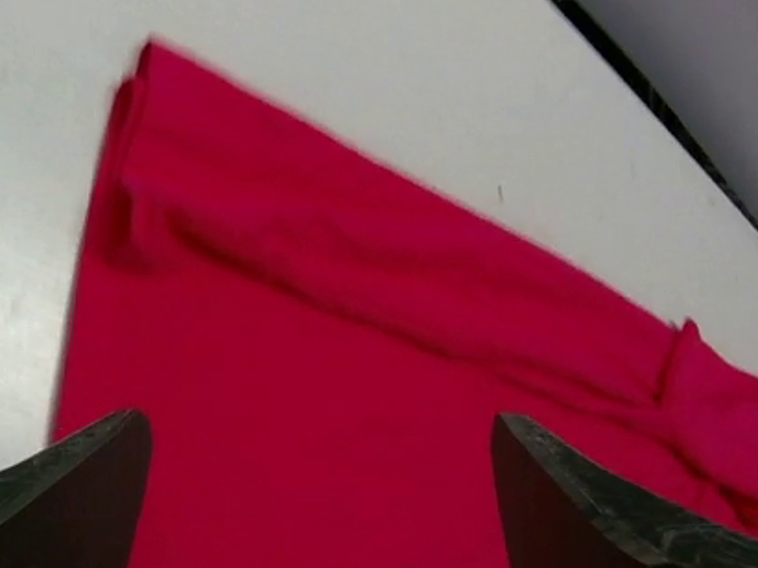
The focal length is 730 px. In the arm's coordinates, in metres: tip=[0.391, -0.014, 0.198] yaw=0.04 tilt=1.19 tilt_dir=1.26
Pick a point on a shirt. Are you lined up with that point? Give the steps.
Shirt: pixel (358, 436)
Going straight down, the gripper lands at: (42, 451)
Offset right in the picture ≈ 0.160 m
Offset up in the picture ≈ 0.013 m
Picture right, in the arm's axes = (cos(yaw), sin(yaw)) = (cos(0.04), sin(0.04)) = (0.999, 0.040)
Picture up, in the arm's axes = (-sin(yaw), cos(yaw)) = (-0.040, 0.999)
Move = offset right × picture right + offset up × picture up = 0.160 × (0.999, 0.040) + 0.013 × (-0.040, 0.999) = (0.159, 0.019) m
New position = tip + move = (0.391, -0.014) + (0.159, 0.019) = (0.550, 0.005) m
Distance to move = √(0.159² + 0.019²) = 0.160 m
Lined up (within 0.02 m)? 0.160 ≥ 0.02, so no
